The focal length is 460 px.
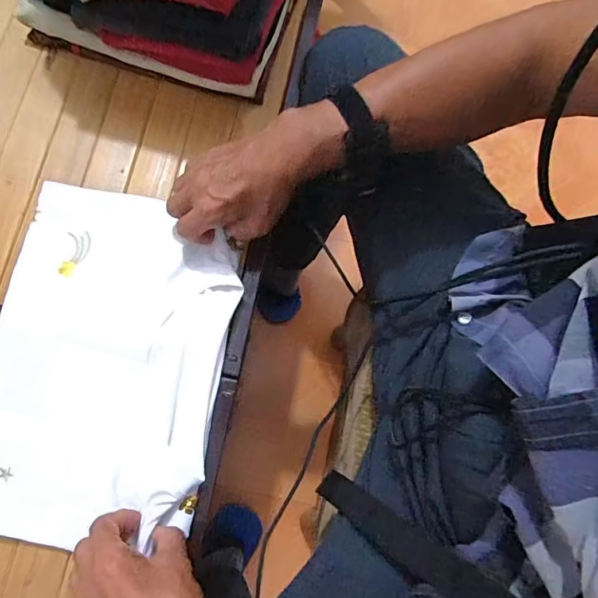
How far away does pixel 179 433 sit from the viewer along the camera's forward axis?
1.398 feet

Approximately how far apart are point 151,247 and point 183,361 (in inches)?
4.86

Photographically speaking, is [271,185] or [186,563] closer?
[186,563]

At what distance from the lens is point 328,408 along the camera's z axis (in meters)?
0.855

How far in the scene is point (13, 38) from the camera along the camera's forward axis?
1.754 ft

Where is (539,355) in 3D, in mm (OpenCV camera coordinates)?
(159, 38, 324)

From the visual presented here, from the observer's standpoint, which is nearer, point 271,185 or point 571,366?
point 571,366

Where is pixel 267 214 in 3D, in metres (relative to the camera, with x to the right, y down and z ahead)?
(-0.031, -0.078, 0.429)

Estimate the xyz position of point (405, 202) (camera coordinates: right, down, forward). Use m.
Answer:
(0.112, -0.103, 0.511)

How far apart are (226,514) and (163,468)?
0.394 metres

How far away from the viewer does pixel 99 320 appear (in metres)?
0.449

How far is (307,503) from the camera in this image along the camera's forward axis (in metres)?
0.801

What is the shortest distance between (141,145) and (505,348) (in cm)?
43.6

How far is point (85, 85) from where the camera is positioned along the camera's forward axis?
1.750 feet

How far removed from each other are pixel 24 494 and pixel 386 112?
1.522ft

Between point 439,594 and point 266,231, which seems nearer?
point 439,594

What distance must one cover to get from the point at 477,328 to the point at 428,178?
0.601 feet

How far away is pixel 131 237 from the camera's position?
1.541ft

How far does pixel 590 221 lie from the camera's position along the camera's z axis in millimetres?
454

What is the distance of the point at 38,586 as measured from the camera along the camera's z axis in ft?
1.308

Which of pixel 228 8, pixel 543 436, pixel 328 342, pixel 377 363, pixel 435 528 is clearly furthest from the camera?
pixel 328 342

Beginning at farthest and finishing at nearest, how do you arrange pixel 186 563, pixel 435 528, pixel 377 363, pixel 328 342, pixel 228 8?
pixel 328 342
pixel 377 363
pixel 228 8
pixel 435 528
pixel 186 563

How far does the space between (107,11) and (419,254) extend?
410 millimetres
